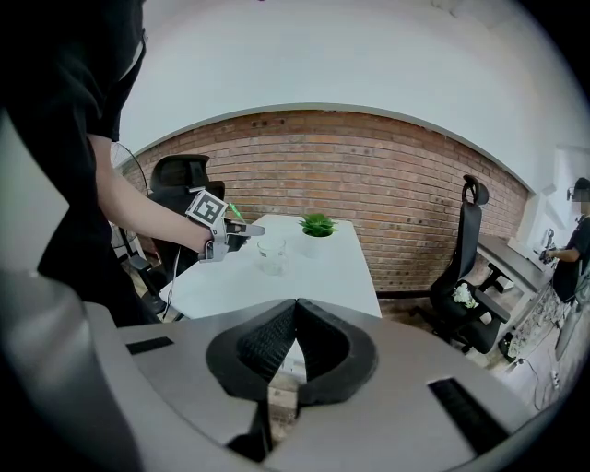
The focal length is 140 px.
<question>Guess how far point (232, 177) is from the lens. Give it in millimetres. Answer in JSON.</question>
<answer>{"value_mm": 956}</answer>
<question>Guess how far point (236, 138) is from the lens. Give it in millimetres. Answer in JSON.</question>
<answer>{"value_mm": 840}</answer>
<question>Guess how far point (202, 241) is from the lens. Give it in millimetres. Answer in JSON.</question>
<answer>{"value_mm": 292}</answer>
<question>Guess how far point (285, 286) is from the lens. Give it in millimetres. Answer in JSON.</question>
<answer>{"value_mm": 381}</answer>
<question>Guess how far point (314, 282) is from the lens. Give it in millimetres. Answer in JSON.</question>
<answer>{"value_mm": 397}</answer>
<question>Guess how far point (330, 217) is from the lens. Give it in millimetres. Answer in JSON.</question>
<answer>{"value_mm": 952}</answer>
